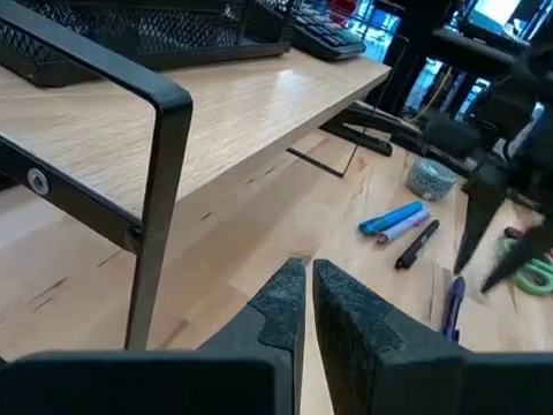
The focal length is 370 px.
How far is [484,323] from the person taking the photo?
1.116 ft

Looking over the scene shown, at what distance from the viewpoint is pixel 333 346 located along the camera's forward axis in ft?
0.26

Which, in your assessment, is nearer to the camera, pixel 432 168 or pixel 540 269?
pixel 540 269

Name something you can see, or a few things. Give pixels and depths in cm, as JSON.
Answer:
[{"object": "blue marker", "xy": [392, 217], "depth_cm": 42.6}, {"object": "dark pen", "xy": [416, 243], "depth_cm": 40.1}]

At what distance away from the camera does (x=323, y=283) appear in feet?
0.29

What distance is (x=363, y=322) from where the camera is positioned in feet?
0.22

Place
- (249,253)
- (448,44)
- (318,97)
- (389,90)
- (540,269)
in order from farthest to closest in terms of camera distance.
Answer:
(389,90) > (448,44) > (540,269) > (249,253) > (318,97)

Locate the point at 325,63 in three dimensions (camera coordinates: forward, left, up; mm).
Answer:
(331, -43, 127)

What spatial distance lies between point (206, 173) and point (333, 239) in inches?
9.64

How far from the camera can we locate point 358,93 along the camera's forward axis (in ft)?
1.03

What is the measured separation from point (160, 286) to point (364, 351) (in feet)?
0.73

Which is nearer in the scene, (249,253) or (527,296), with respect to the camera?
(249,253)

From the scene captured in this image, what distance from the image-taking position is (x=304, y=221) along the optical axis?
1.257ft

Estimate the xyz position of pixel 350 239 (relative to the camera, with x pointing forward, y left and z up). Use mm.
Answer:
(383, -76, -33)

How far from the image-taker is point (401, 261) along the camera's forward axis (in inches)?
14.58

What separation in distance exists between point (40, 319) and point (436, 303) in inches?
12.27

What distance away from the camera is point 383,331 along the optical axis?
2.50 inches

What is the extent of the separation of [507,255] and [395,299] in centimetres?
9.6
